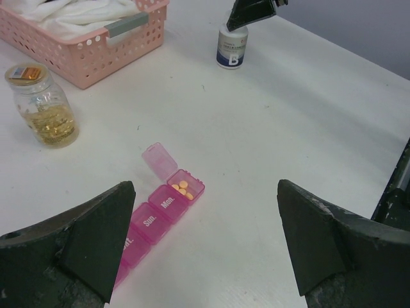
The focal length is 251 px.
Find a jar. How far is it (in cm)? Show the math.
Position in the image: (44, 112)
Endpoints: (24, 64), (60, 145)
Size in the image = √((60 - 24)² + (145 - 64)²) = 89 px
Actual size ≈ 9.7 cm
Depth = focal length · actual size / size in the image = 251 · 9.7 / 89 = 27.4 cm
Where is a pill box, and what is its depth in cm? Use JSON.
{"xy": [154, 215], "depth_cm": 25.3}
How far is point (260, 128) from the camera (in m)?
0.377
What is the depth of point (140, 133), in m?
0.344
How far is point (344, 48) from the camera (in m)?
0.630
